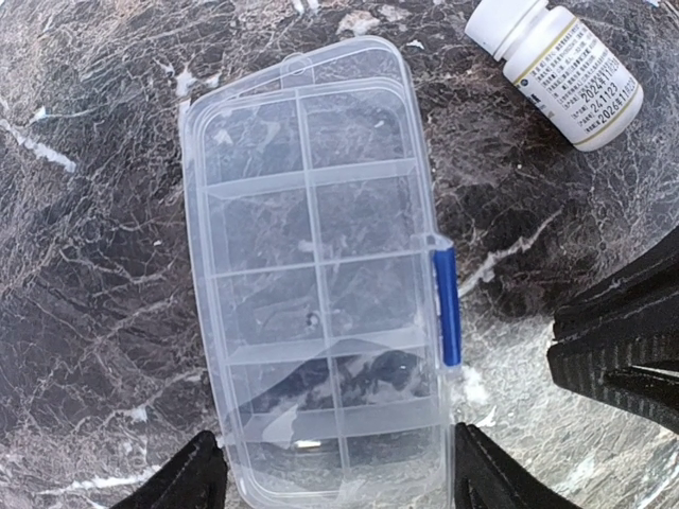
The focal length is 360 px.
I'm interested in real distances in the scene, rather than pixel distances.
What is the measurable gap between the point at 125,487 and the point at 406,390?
12.9 centimetres

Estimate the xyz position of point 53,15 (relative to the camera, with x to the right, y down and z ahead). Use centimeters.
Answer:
(-14.3, -12.4, 12.1)

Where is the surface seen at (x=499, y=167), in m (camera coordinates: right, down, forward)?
(0.057, -0.030, 0.112)

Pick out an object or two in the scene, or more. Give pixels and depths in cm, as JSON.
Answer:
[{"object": "blue latch", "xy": [448, 308], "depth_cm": 7.2}, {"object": "organizer box", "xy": [318, 276], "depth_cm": 11.4}]

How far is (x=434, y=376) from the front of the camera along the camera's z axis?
4.42 inches

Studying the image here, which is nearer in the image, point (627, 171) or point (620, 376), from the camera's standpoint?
point (620, 376)

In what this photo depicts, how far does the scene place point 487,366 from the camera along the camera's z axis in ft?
0.370

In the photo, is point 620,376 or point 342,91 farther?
point 342,91

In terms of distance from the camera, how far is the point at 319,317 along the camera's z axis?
11.4 cm

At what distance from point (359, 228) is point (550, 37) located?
85 millimetres

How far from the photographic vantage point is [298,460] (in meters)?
0.115

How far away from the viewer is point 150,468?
120mm

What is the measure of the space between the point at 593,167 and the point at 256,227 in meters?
0.125

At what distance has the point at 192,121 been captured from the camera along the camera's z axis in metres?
0.116

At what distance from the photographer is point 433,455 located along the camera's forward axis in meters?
0.112

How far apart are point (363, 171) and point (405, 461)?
101 mm

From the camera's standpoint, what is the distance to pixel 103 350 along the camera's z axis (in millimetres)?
120
